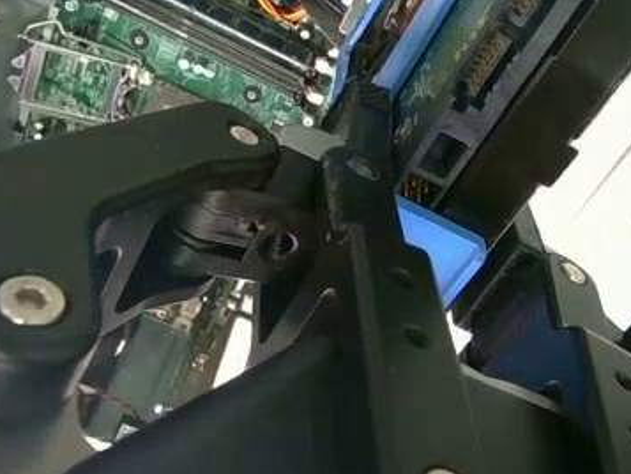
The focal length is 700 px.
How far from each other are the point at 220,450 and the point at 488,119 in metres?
0.073

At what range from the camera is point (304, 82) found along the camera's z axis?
429 mm

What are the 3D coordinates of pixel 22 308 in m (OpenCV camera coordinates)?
(-0.028, 0.007, 0.071)

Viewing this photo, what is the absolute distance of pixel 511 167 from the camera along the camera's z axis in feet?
0.396

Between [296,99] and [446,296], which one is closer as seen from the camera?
[446,296]

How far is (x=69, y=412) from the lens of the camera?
0.077 meters

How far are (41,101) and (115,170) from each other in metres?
0.404

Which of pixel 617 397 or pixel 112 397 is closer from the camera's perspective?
pixel 617 397

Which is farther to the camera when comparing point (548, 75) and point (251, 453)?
point (548, 75)

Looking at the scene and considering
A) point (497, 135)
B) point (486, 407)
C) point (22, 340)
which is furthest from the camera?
point (497, 135)

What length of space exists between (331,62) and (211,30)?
0.243ft

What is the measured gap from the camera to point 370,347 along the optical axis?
7.9cm

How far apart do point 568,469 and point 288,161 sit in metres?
0.067

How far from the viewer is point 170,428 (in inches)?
2.79

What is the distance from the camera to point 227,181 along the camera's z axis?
0.109m

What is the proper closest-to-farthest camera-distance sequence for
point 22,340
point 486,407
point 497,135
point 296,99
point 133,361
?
point 22,340 < point 486,407 < point 497,135 < point 296,99 < point 133,361

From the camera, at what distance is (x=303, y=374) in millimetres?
83

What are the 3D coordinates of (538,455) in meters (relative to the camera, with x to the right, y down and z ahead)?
(0.027, 0.027, 0.085)

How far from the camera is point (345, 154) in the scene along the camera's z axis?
0.120 meters

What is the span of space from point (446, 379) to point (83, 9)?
1.357 feet

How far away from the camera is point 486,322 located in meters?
0.134

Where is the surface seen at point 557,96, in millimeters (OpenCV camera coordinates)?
(39, -23, 110)
